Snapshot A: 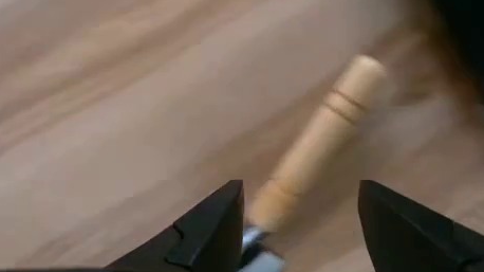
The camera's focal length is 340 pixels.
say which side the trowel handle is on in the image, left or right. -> right
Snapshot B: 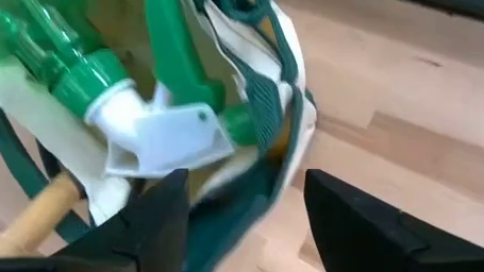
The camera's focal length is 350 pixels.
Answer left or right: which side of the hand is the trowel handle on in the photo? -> left
